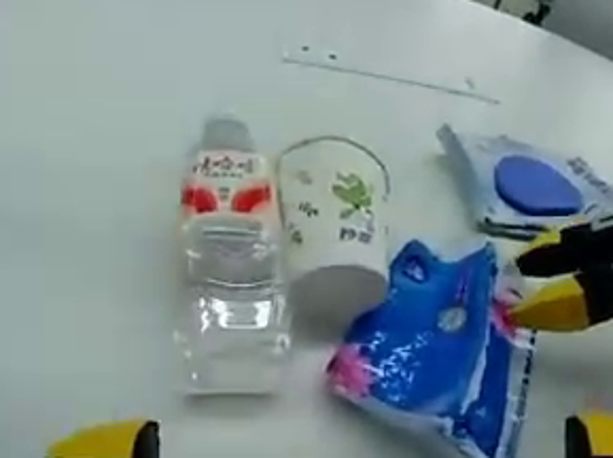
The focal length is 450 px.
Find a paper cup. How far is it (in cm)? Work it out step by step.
Location: (334, 181)
Edges: (334, 136), (334, 331)
Size in pixels = 331 − 136 = 195 px
Physical size ≈ 10.8 cm
Depth = focal length × physical size ÷ size in pixels = 450 × 10.8 ÷ 195 = 24.9 cm
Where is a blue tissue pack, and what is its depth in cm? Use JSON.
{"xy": [431, 361], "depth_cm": 23.1}
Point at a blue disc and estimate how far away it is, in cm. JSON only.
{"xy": [535, 189], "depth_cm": 40.0}
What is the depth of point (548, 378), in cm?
26.3
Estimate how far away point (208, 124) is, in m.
0.272
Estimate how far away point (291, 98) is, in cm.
39.7
